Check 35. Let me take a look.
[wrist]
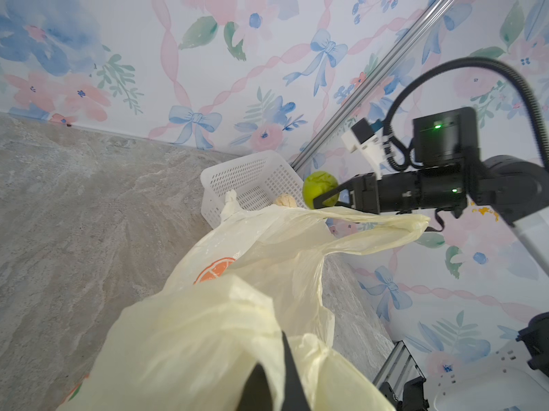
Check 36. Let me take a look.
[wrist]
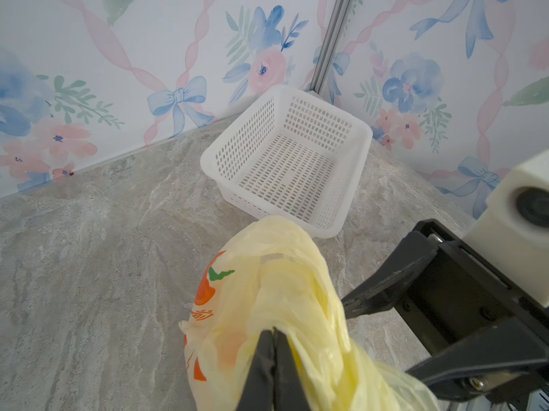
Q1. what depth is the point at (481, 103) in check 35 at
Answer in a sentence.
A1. From where the picture was taken, the point at (481, 103) in check 35 is about 637 millimeters away.

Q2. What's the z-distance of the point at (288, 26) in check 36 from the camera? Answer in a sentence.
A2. In camera coordinates, the point at (288, 26) in check 36 has a depth of 607 millimeters.

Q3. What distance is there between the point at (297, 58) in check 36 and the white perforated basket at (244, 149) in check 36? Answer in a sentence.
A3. distance from the point at (297, 58) in check 36 to the white perforated basket at (244, 149) in check 36 is roughly 379 millimeters

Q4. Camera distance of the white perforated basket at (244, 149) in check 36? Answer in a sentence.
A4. The white perforated basket at (244, 149) in check 36 has a depth from the camera of 509 millimeters.

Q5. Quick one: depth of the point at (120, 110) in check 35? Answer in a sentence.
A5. The distance from the camera to the point at (120, 110) in check 35 is 513 millimeters.

